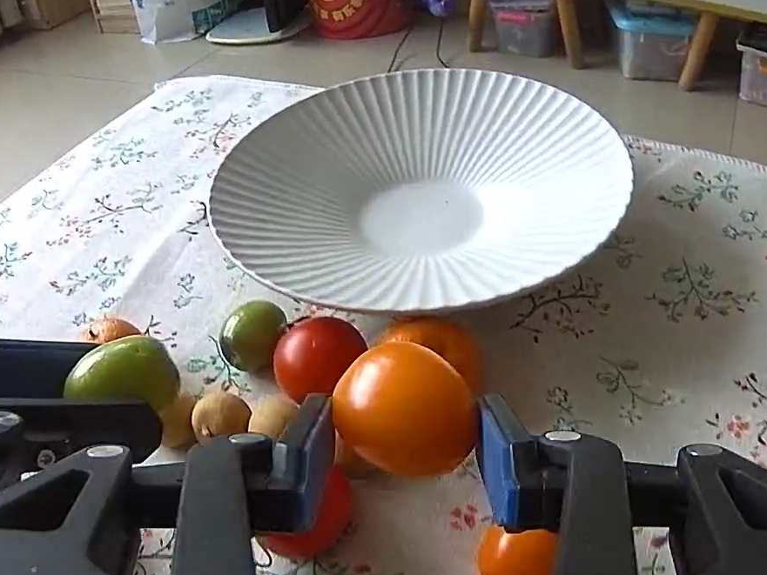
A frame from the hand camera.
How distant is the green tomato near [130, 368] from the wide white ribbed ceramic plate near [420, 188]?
8.8 inches
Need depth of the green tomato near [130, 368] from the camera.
6.4 inches
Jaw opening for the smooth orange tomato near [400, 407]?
1.2 inches
